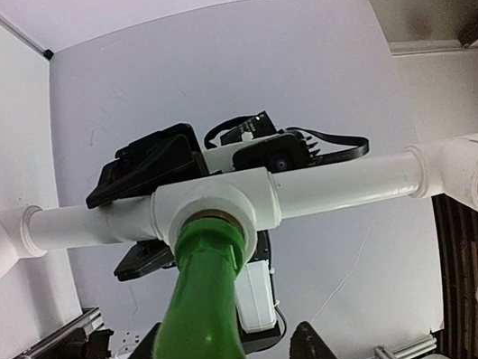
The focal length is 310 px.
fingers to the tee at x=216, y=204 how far The separation between the fingertips and the tee at x=216, y=204 measures 5.6 centimetres.
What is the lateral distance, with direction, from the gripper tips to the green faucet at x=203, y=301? The lateral move that lines the hand up with the green faucet at x=203, y=301 is 0.9 centimetres left.
